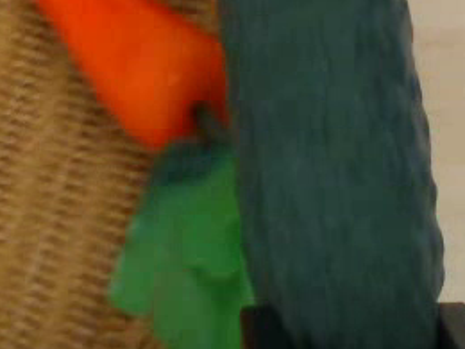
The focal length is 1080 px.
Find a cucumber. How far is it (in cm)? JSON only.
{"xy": [344, 244], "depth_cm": 18.0}
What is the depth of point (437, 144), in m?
0.378
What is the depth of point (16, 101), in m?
0.425
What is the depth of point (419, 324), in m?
0.180
